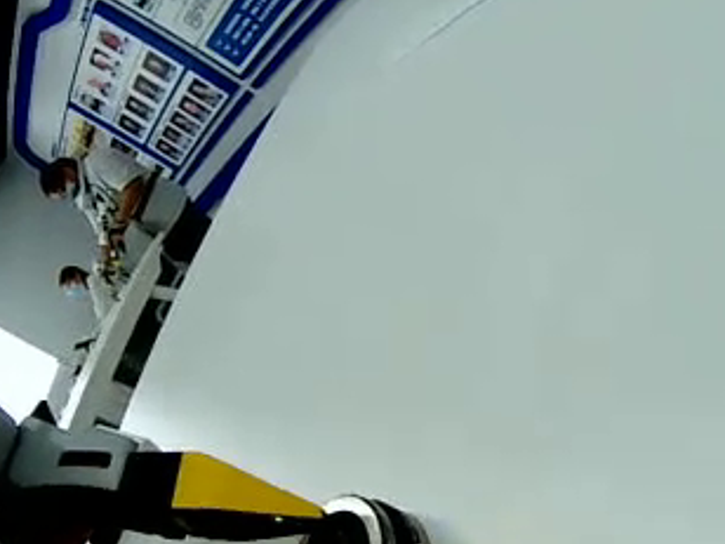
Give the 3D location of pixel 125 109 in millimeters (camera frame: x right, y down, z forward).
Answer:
(-1637, -1173, 3087)

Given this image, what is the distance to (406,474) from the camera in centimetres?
14.6

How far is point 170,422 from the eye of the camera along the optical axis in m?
0.39

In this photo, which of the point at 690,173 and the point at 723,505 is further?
the point at 690,173

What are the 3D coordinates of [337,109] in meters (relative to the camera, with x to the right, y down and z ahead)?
(-0.025, -0.167, 0.493)

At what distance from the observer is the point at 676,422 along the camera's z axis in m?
0.09

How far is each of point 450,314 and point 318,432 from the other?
7.5cm

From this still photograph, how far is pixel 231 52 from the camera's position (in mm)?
2555

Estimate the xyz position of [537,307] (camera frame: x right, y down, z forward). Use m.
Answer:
(0.052, 0.010, 0.141)

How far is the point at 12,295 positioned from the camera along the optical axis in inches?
138.72

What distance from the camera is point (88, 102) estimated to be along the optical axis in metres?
3.08

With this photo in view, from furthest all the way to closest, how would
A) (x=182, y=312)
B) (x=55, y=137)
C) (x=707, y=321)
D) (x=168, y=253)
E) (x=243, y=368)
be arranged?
(x=55, y=137) → (x=168, y=253) → (x=182, y=312) → (x=243, y=368) → (x=707, y=321)

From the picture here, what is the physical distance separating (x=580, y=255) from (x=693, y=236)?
1.46 inches

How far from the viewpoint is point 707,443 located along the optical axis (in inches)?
3.13

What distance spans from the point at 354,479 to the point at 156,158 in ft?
12.47

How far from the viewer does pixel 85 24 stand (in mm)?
2486

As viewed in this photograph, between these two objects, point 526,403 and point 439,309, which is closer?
point 526,403

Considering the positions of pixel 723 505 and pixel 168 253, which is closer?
pixel 723 505

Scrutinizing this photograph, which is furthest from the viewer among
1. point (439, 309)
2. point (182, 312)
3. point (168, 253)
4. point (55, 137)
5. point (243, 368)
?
point (55, 137)

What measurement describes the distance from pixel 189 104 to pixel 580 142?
10.558 ft

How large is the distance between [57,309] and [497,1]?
4.36 metres

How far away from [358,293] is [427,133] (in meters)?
0.11

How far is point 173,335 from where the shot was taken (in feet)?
1.85
